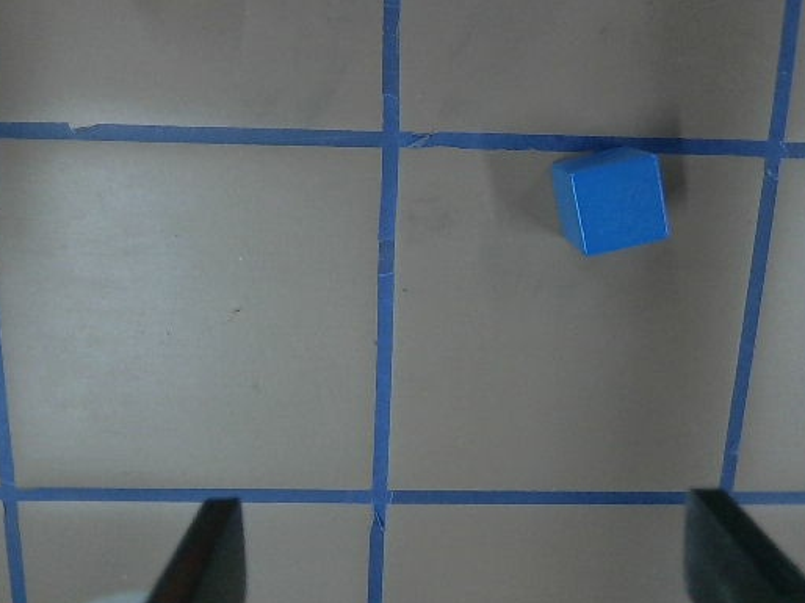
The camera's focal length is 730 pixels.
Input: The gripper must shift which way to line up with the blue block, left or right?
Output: right
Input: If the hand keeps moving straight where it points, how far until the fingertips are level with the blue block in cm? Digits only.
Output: 24.6
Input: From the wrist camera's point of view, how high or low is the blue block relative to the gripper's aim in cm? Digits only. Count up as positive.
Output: 6.1
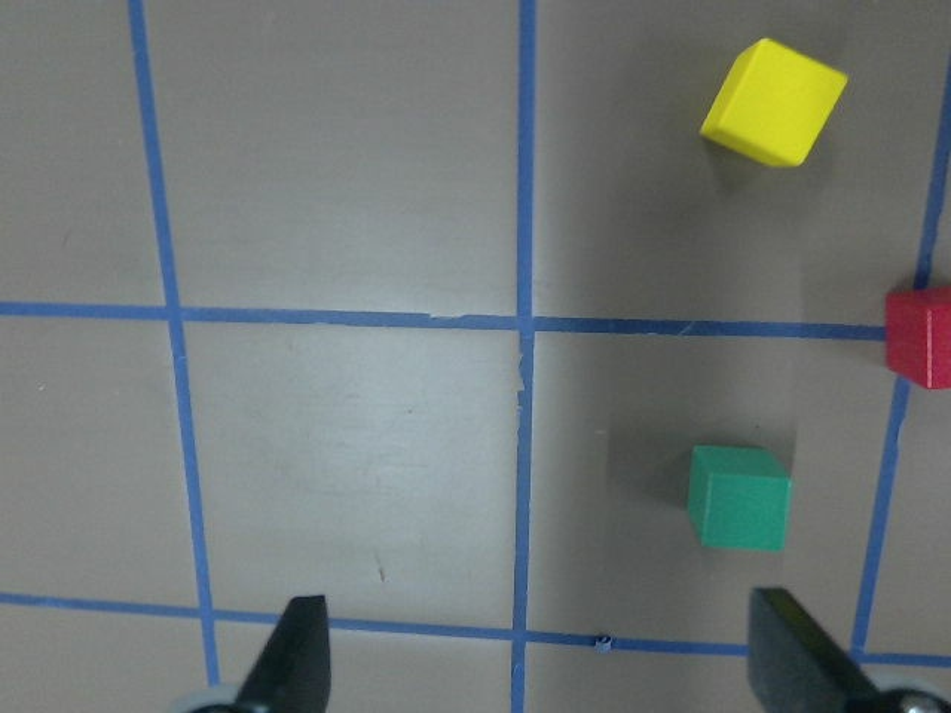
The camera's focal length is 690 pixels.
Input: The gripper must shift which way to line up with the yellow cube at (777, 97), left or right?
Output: right
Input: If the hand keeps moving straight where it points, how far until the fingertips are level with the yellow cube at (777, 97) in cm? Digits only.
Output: 21.6
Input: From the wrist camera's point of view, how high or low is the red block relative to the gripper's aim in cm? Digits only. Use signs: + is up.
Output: 5.6
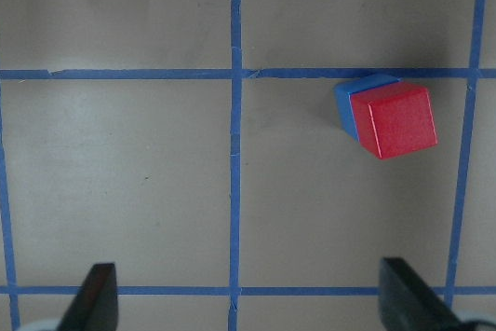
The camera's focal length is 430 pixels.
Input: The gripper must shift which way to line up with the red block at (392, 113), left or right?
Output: right
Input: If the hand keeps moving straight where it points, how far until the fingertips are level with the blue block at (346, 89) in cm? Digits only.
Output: 25.0
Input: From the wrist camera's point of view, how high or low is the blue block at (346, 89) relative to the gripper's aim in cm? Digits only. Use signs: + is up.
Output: 5.3
